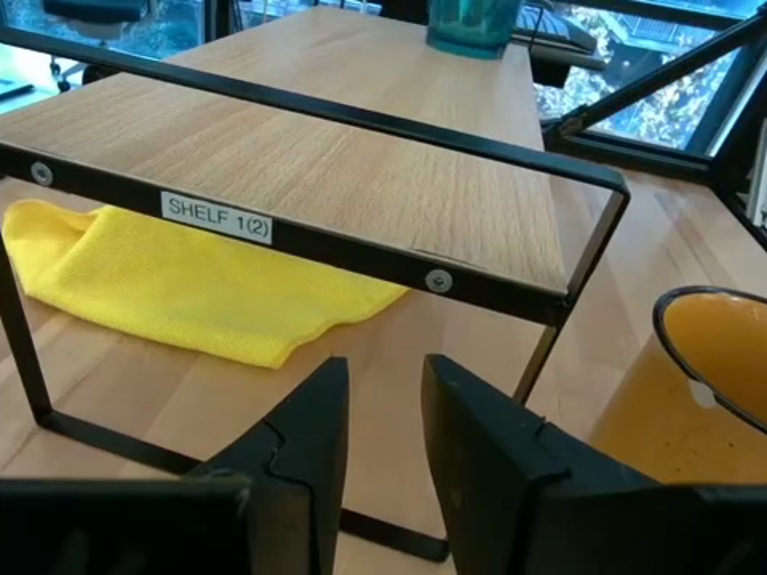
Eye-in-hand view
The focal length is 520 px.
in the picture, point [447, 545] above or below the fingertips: below
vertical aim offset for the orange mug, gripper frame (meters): 0.045 down
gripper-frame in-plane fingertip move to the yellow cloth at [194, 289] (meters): 0.100 left, 0.052 down
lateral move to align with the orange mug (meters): 0.127 right
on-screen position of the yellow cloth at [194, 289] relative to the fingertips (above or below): above
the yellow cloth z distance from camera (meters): 0.320
